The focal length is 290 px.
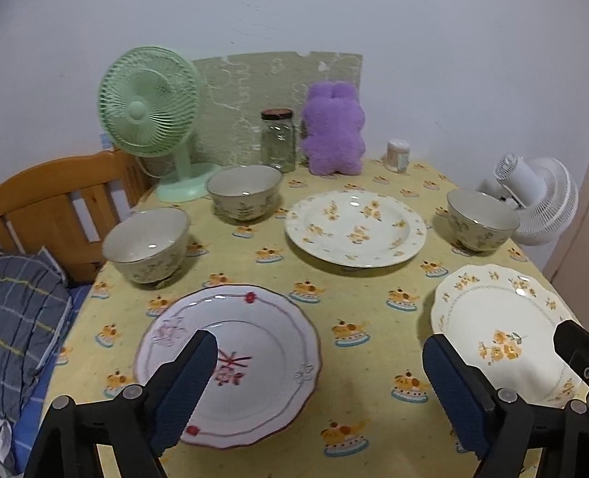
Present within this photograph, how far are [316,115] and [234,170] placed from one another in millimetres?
229

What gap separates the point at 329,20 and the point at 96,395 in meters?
0.79

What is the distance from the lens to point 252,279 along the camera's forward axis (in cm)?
36.1

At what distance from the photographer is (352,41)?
54.6 cm

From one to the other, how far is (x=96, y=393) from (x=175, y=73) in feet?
1.51

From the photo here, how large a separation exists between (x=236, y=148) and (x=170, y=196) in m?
0.22

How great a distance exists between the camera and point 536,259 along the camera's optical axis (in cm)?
101.0

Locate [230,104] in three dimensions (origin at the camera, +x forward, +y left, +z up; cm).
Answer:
(61.9, 15.9, 32.2)

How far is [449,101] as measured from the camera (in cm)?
62.9

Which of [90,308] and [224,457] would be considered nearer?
[224,457]

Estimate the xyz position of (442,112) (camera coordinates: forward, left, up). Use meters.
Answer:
(0.649, -0.394, 0.354)

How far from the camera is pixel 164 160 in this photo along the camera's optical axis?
679mm

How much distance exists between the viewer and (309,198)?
18.47 inches

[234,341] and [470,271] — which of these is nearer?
[234,341]

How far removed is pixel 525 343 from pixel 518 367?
0.04m

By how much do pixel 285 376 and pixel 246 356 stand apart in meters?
0.05

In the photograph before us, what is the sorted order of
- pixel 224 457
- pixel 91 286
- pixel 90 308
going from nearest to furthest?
pixel 224 457 → pixel 90 308 → pixel 91 286

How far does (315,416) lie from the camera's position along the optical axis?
0.698 ft

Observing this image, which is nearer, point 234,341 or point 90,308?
point 234,341

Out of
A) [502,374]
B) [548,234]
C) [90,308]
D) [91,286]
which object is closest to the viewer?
[502,374]

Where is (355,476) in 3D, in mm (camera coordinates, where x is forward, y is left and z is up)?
(163, -43, -187)

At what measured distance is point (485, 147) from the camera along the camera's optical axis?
0.70 m

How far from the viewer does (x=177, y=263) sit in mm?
340
